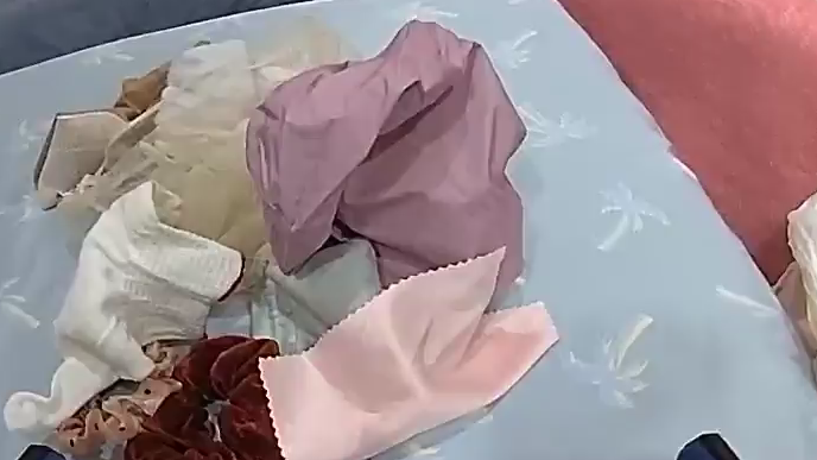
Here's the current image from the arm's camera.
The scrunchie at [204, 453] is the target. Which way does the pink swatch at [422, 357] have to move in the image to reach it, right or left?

left

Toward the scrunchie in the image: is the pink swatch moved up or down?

down

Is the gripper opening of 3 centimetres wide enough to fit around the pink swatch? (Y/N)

N

